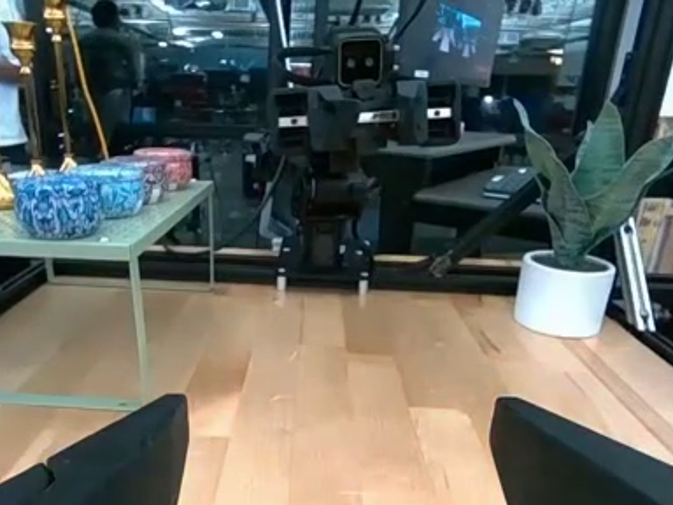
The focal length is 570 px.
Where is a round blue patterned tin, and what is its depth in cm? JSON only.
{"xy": [56, 195], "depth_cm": 40.4}
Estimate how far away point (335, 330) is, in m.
0.617
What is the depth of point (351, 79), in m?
0.564
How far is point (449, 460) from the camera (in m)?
0.401
